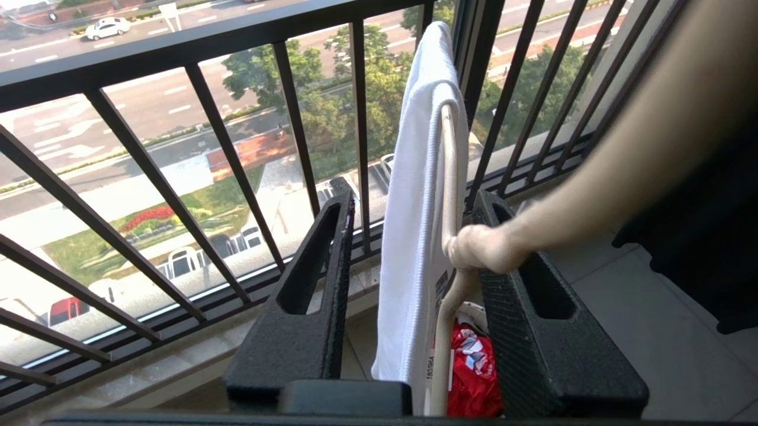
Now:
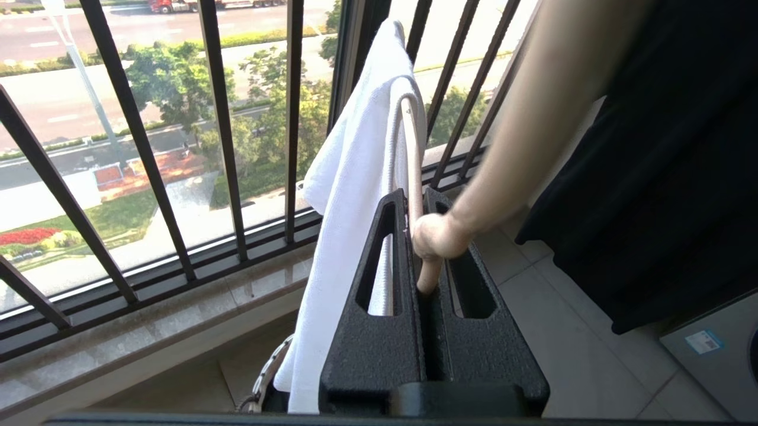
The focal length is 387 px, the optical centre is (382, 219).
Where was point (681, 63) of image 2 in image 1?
out of view
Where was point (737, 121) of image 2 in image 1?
out of view
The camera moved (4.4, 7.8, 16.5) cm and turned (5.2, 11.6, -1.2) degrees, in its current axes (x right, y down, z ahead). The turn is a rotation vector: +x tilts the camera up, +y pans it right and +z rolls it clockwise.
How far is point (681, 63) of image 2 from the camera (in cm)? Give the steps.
In image 1: out of view, so can't triangulate
Estimated depth ≈ 56.2 cm
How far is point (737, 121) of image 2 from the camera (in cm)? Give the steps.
In image 1: out of view, so can't triangulate
Estimated depth ≈ 54.0 cm
